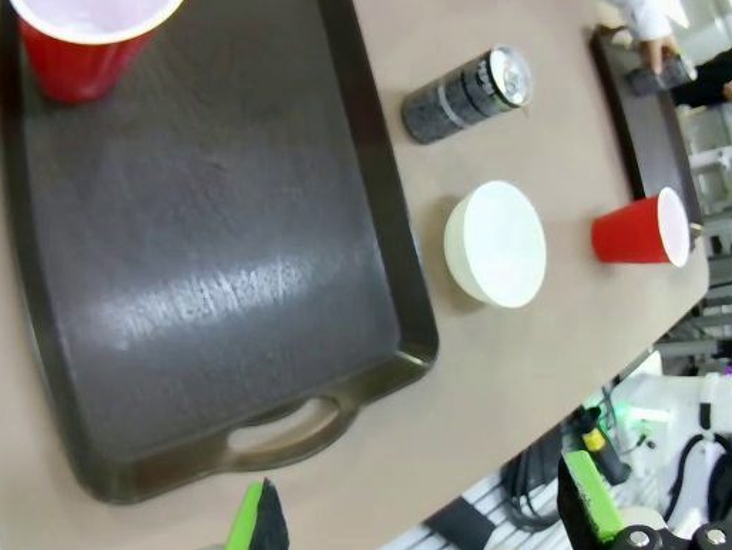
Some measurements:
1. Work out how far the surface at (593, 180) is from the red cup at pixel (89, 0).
About 605 mm
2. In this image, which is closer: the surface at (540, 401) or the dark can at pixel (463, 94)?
The dark can at pixel (463, 94)
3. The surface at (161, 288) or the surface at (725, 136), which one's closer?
The surface at (161, 288)
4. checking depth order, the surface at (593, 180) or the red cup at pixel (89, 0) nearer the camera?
The red cup at pixel (89, 0)
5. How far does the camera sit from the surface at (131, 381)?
About 303 mm
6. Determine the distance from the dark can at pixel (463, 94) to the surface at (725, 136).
About 2780 mm
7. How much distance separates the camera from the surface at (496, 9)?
About 570 mm
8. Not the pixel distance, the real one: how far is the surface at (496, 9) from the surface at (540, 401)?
About 468 mm
